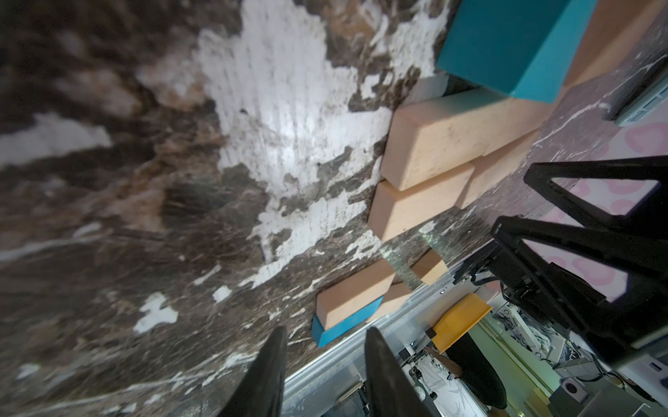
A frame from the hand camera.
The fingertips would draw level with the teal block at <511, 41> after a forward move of 1.8 centimeters.
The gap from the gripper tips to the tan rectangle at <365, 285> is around 7.2 centimeters.
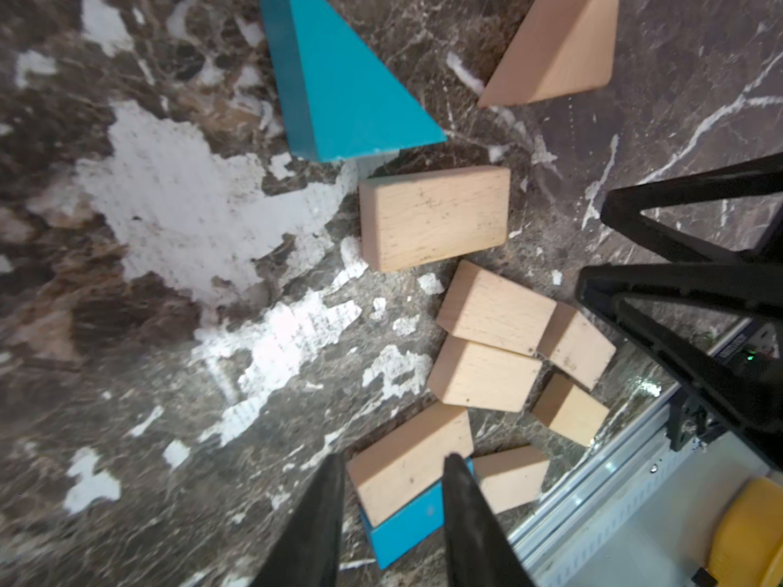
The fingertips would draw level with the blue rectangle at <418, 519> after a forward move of 4.5 centimeters.
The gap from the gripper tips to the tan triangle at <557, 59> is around 12.9 centimeters.
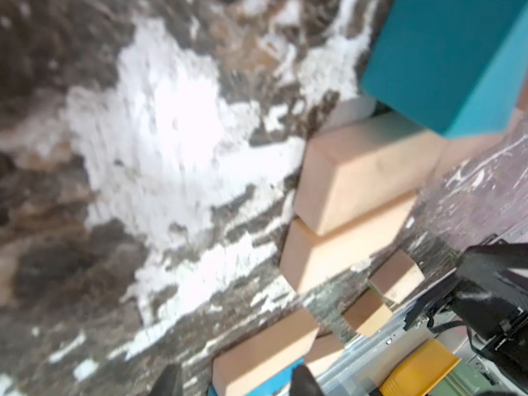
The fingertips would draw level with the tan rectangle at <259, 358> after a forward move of 5.0 centimeters.
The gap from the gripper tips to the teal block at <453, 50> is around 9.9 centimeters.
